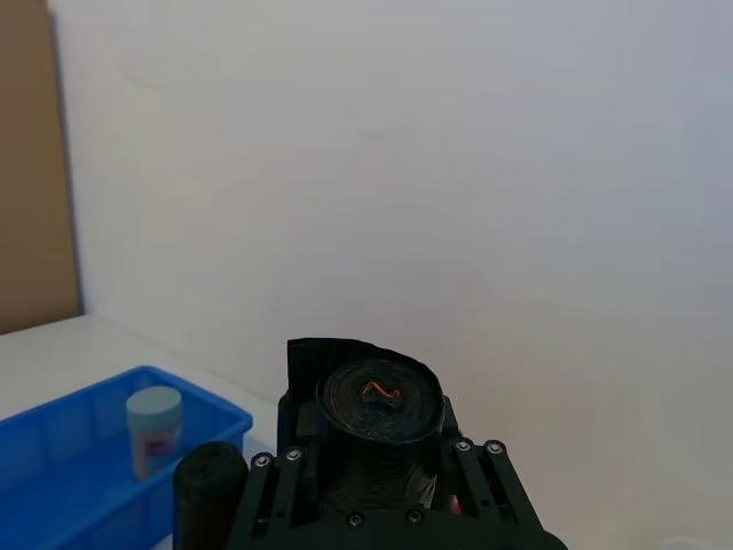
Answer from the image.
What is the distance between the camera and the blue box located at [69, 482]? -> 43.3 cm
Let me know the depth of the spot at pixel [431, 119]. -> 40.8 cm
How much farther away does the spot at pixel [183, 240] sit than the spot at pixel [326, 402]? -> 48.7 cm
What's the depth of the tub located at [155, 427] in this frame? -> 42.1 cm
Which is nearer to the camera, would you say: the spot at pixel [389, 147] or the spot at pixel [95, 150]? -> the spot at pixel [389, 147]
